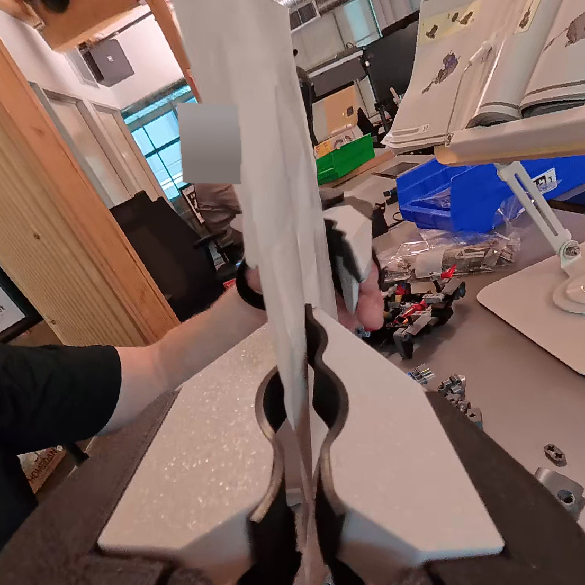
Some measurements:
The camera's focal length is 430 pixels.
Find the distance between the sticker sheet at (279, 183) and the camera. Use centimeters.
Depth: 10.7cm.
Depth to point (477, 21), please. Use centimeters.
Maybe 46.9cm.
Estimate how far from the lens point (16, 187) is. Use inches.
Close to 30.8in.
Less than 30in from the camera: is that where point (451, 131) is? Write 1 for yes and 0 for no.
1
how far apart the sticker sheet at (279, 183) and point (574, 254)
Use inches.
~18.1in
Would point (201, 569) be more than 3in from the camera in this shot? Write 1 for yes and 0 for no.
0
